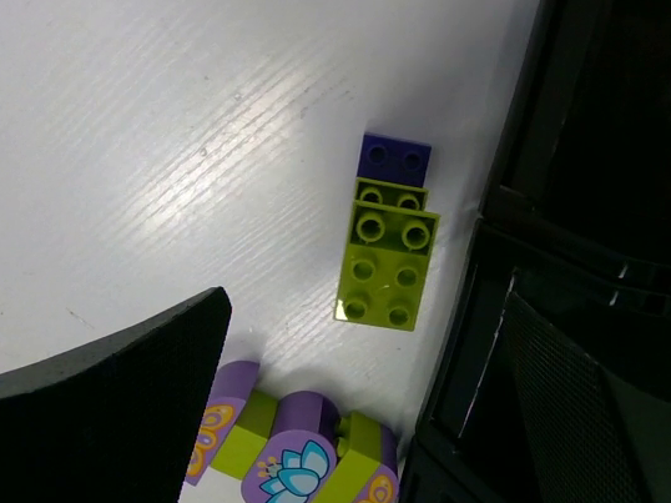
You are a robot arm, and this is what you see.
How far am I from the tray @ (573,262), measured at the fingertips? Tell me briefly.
The tray @ (573,262) is 0.081 metres away.
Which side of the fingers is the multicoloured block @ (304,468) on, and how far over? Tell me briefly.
Roughly 0.035 metres left for the multicoloured block @ (304,468).
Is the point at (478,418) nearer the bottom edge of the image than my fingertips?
Yes.
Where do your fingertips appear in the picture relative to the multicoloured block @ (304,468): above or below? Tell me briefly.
The fingertips appear above the multicoloured block @ (304,468) in the picture.
